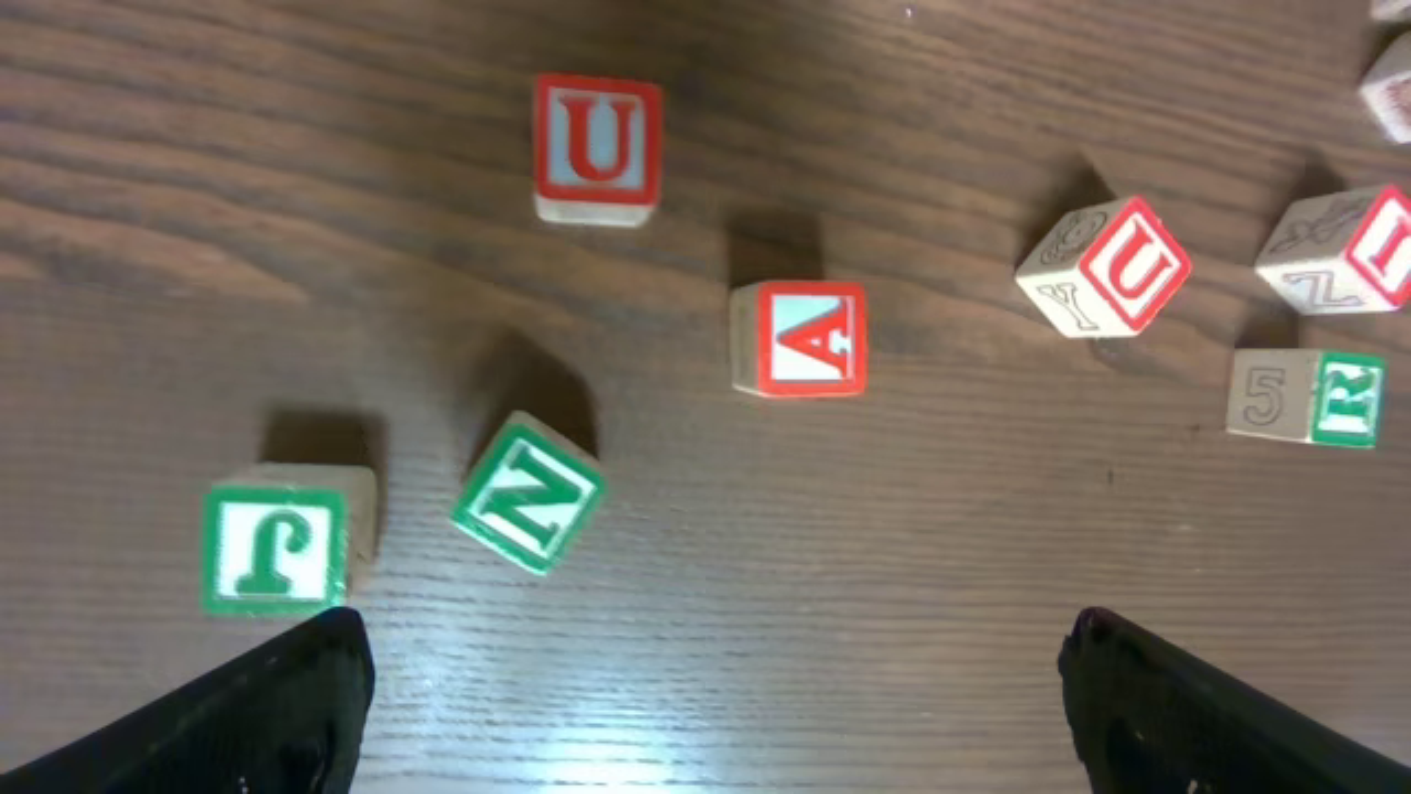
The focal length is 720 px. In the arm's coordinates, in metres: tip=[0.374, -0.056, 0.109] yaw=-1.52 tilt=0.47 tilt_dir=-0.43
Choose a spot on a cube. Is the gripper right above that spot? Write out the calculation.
Cube: at (1306, 393)
Spot straight below the gripper: (613, 496)
Gap right in the image ≈ 0.218 m
Gap up in the image ≈ 0.033 m
Image right, in the arm's axes = (cos(yaw), sin(yaw)) = (cos(-1.52), sin(-1.52)) = (0.051, -0.999)
Image up, in the arm's axes = (-sin(yaw), cos(yaw)) = (0.999, 0.051)
Move = gap right × image right + gap up × image up = 0.218 × (0.051, -0.999) + 0.033 × (0.999, 0.051) = (0.044, -0.216) m
Goal = tip + move = (0.374, -0.056) + (0.044, -0.216) = (0.418, -0.272) m
Length of the move = √(0.044² + (-0.216)²) = 0.220 m
Lined up (within 0.02 m)? 0.220 ≥ 0.02, so no
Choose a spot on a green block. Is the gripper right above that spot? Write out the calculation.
Green block: at (292, 514)
Spot straight below the gripper: (613, 496)
Gap right in the image ≈ -0.077 m
Gap up in the image ≈ 0.003 m
Image right, in the arm's axes = (cos(yaw), sin(yaw)) = (cos(-1.52), sin(-1.52)) = (0.051, -0.999)
Image up, in the arm's axes = (-sin(yaw), cos(yaw)) = (0.999, 0.051)
Move = gap right × image right + gap up × image up = -0.077 × (0.051, -0.999) + 0.003 × (0.999, 0.051) = (-0.001, 0.077) m
Goal = tip + move = (0.374, -0.056) + (-0.001, 0.077) = (0.373, 0.021) m
Length of the move = √((-0.001)² + 0.077²) = 0.077 m
Lined up (within 0.02 m)? 0.077 ≥ 0.02, so no
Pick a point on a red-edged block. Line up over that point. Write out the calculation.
Red-edged block: at (796, 318)
Spot straight below the gripper: (613, 496)
Gap right in the image ≈ 0.044 m
Gap up in the image ≈ 0.051 m
Image right, in the arm's axes = (cos(yaw), sin(yaw)) = (cos(-1.52), sin(-1.52)) = (0.051, -0.999)
Image up, in the arm's axes = (-sin(yaw), cos(yaw)) = (0.999, 0.051)
Move = gap right × image right + gap up × image up = 0.044 × (0.051, -0.999) + 0.051 × (0.999, 0.051) = (0.053, -0.041) m
Goal = tip + move = (0.374, -0.056) + (0.053, -0.041) = (0.427, -0.097) m
Length of the move = √(0.053² + (-0.041)²) = 0.067 m
Lined up before the move (within 0.02 m)? 0.067 ≥ 0.02, so no
